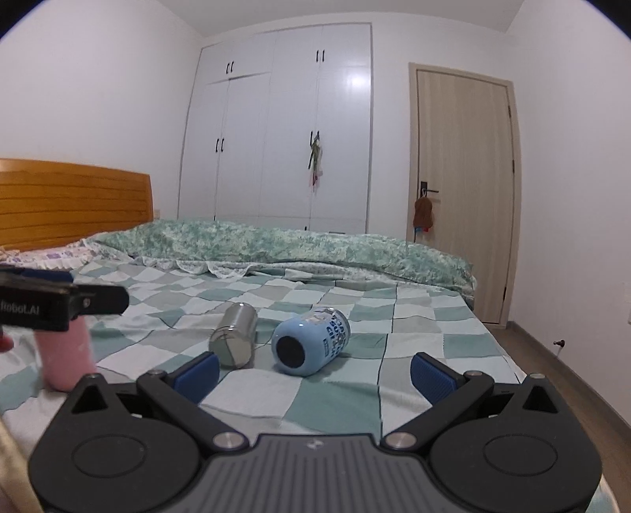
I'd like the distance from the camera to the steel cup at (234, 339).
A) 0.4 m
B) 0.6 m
A) 0.4 m
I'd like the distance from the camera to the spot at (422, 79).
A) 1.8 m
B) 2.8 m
A) 1.8 m
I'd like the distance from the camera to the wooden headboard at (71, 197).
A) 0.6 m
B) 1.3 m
B) 1.3 m
